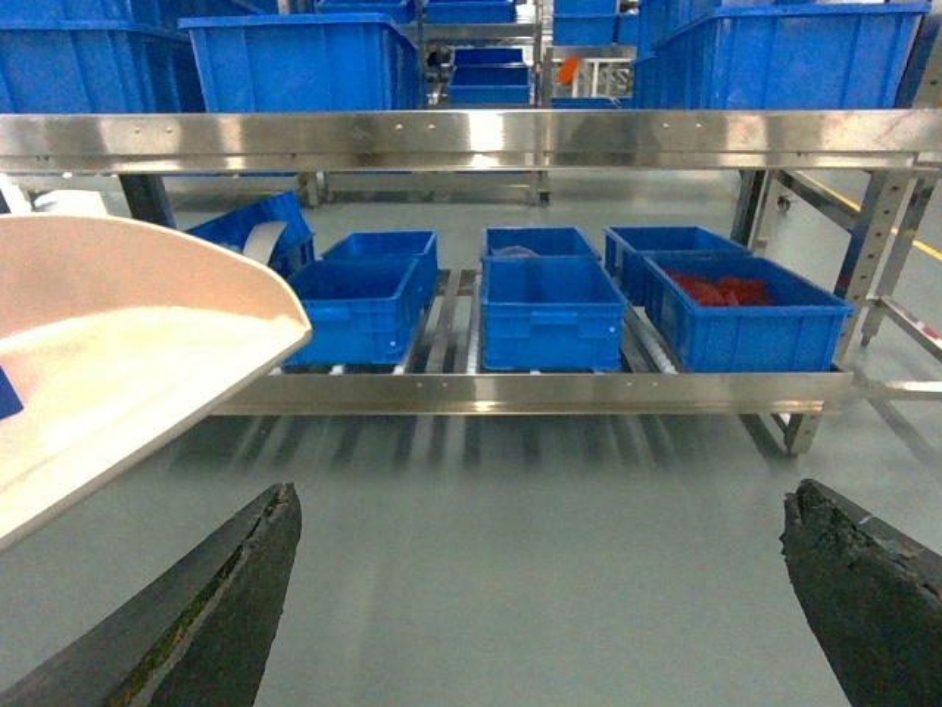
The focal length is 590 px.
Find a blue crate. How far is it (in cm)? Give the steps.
Position in the image: (792, 335)
Edges: (646, 313), (846, 317)
Size in pixels = √((846 − 646)² + (317 − 313)²) = 200 px
Physical size ≈ 46.6 cm
Depth = focal length × physical size / size in pixels = 590 × 46.6 / 200 = 137.5 cm
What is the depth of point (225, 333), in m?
0.311
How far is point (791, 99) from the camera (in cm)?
99.2
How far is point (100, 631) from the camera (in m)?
0.066
